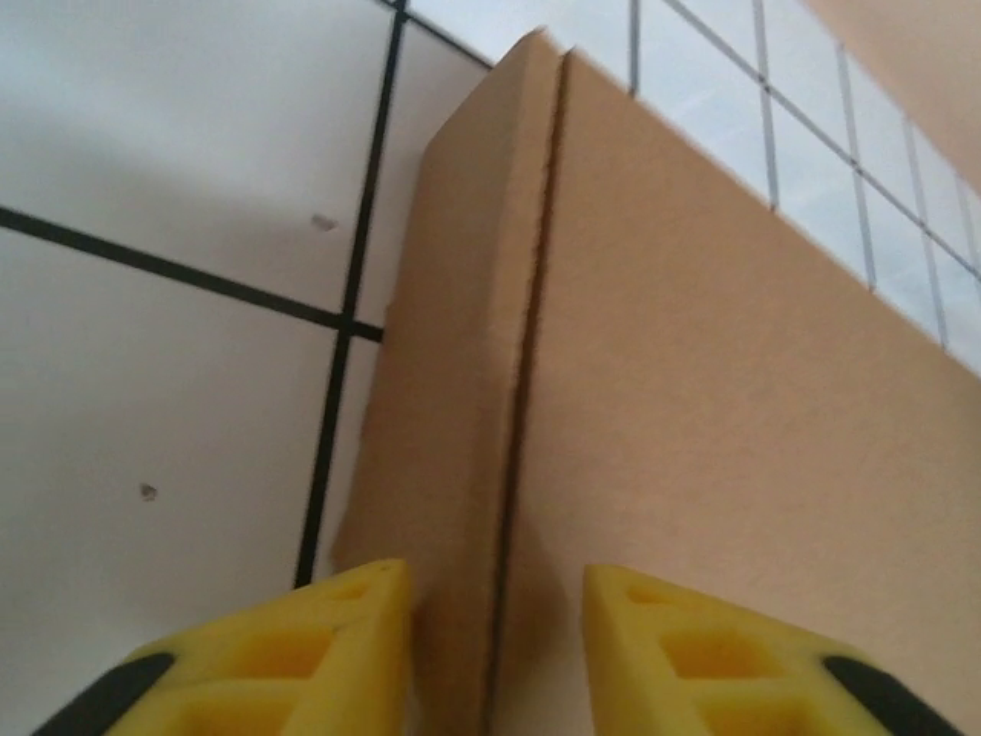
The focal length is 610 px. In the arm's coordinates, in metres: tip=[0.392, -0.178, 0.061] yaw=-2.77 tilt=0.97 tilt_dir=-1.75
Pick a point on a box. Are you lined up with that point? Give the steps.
Box: at (632, 376)
Going straight down, the gripper lands at: (496, 592)
Offset right in the picture ≈ 0.033 m
Offset up in the picture ≈ 0.041 m
Picture right, in the arm's axes = (cos(yaw), sin(yaw)) = (cos(-2.77), sin(-2.77)) = (-0.932, -0.363)
Picture up, in the arm's axes = (-sin(yaw), cos(yaw)) = (0.363, -0.932)
Move = offset right · picture right + offset up · picture up = 0.033 · (-0.932, -0.363) + 0.041 · (0.363, -0.932) = (-0.016, -0.050) m
Target = tip + move = (0.392, -0.178) + (-0.016, -0.050) = (0.376, -0.228) m
Distance to move = √((-0.016)² + (-0.050)²) = 0.052 m
Lined up (within 0.02 m)? 0.052 ≥ 0.02, so no
